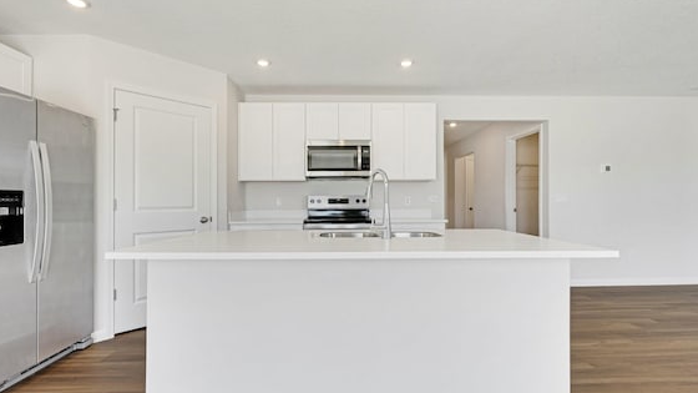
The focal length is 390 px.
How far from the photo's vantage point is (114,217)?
291 centimetres

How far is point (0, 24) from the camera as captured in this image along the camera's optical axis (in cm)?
266

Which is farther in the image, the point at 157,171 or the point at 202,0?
the point at 157,171

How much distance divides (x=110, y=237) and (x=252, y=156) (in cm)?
157

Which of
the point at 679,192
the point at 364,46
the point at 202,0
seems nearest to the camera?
the point at 202,0

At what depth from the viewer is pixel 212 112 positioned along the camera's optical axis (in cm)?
353

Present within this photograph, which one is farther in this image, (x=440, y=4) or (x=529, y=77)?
(x=529, y=77)

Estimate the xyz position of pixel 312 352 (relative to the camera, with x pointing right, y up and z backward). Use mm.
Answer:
(-163, -684, -1711)

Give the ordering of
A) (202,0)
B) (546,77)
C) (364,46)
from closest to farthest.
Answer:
(202,0) < (364,46) < (546,77)

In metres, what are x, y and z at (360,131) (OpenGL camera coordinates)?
(0.12, 0.68, -4.09)

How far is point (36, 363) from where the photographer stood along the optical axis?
2.19m

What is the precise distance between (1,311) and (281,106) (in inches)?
109

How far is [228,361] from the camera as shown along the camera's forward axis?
66.4 inches

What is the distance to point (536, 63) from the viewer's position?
11.2 ft

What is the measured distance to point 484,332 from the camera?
5.69 ft

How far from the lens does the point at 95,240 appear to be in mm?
2813

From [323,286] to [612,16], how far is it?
2529 millimetres

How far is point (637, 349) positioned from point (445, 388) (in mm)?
1788

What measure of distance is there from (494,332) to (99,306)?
8.85 ft

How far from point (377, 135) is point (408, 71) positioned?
2.46 ft

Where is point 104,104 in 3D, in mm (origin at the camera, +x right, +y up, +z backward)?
(-1823, 685, -2878)

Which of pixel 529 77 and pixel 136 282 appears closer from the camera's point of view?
pixel 136 282

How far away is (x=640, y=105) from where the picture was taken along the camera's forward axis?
14.9 feet
